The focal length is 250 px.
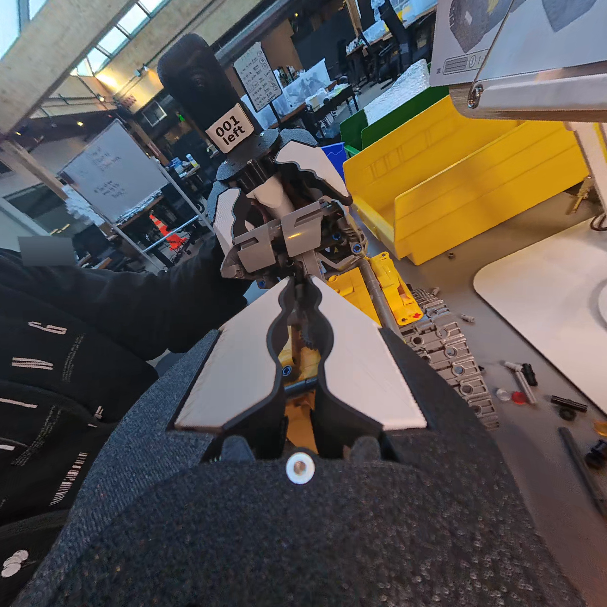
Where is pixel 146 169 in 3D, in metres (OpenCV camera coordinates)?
(-1.580, -1.353, 2.568)

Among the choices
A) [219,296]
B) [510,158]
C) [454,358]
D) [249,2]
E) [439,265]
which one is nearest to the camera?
[454,358]

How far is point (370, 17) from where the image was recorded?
4.67m

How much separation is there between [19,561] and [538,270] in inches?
20.17

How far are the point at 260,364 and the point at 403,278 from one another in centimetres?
28.1

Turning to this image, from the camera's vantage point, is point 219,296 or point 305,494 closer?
point 305,494

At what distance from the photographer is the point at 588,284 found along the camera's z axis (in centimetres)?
20.4

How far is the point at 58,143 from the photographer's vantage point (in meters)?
4.98

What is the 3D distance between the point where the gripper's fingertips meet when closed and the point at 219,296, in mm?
293

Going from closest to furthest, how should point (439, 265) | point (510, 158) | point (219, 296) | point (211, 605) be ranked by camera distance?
point (211, 605) → point (510, 158) → point (439, 265) → point (219, 296)

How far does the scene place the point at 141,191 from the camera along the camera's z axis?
2687 mm

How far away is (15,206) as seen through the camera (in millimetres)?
4365

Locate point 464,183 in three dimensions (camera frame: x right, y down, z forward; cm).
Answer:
(16.1, -11.9, 25.4)

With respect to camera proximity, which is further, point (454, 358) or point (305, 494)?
point (454, 358)

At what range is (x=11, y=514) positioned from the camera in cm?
22.3

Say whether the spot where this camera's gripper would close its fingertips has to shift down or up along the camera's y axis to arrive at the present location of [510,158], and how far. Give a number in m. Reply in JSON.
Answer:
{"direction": "up", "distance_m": 0.125}

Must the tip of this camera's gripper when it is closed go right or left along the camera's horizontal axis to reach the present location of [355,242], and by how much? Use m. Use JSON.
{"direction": "right", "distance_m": 0.033}

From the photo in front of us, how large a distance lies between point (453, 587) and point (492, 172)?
1.048 feet

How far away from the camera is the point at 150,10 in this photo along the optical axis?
4714 millimetres

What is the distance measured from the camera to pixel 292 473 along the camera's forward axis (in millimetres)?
51

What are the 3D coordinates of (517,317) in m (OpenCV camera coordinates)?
(0.181, 0.012, 0.215)

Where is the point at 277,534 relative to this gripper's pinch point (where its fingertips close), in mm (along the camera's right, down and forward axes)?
(-4, 53, -110)

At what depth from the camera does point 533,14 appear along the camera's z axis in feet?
0.42

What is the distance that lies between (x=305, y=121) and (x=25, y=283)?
9.205 feet

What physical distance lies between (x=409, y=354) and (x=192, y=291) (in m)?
0.38

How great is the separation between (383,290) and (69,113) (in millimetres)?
7422

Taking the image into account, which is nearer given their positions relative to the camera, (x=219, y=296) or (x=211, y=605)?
(x=211, y=605)
